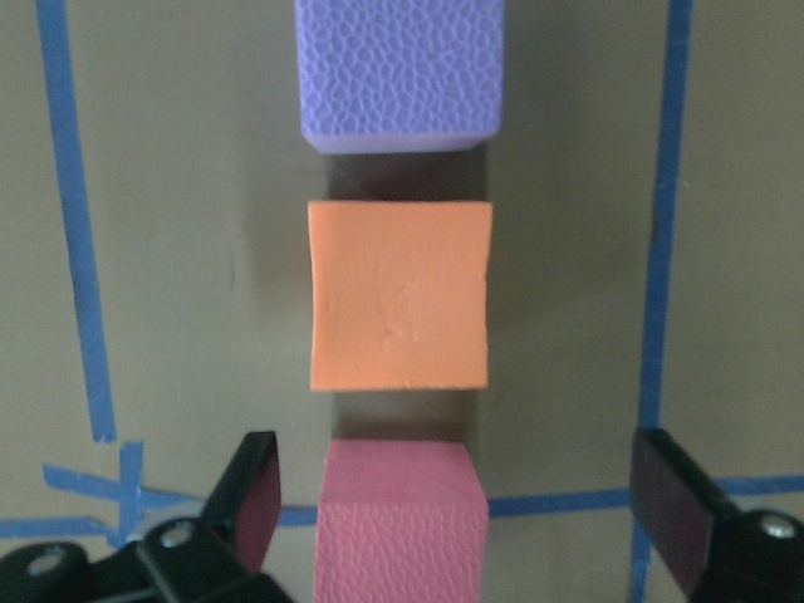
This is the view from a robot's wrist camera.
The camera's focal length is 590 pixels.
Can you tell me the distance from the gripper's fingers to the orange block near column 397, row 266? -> Roughly 6.0cm
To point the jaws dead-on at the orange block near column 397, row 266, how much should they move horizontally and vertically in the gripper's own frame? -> Left 1.7cm, up 4.2cm
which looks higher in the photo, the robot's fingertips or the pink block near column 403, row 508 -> The robot's fingertips
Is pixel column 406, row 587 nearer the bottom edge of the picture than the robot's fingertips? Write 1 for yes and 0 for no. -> 1
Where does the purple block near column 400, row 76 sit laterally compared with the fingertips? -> Left 1.6cm
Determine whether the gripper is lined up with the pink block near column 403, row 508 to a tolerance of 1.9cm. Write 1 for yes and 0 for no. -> 0
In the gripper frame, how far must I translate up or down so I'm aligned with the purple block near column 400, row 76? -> Up 9.9cm
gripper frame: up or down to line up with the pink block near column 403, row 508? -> Down
